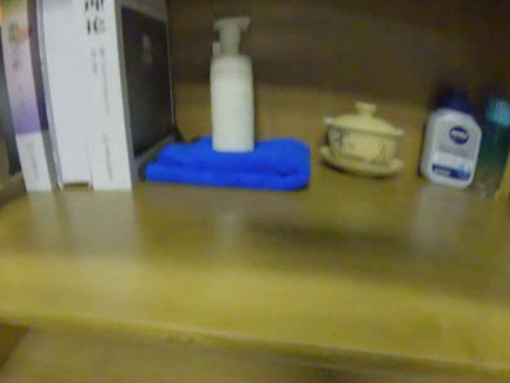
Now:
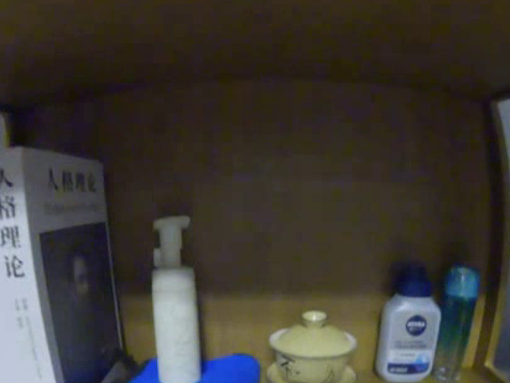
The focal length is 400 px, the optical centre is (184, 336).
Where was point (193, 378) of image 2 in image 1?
[247, 147]
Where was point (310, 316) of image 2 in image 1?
[361, 106]
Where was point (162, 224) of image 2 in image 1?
[222, 24]
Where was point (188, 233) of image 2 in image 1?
[247, 34]
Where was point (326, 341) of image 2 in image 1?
[378, 124]
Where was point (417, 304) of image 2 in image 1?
[460, 117]
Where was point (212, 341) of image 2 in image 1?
[264, 125]
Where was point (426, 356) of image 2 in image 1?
[468, 165]
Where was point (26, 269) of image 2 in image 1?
[107, 26]
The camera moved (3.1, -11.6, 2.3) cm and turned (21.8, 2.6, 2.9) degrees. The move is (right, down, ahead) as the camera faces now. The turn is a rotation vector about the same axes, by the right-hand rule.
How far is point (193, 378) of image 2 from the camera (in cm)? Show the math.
Match in image 1: (247, 147)
Lens distortion: too large to triangulate
Estimated depth ≈ 39.7 cm
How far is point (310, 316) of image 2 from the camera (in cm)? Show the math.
Match in image 1: (361, 106)
Lens distortion: too large to triangulate
Estimated depth ≈ 36.9 cm
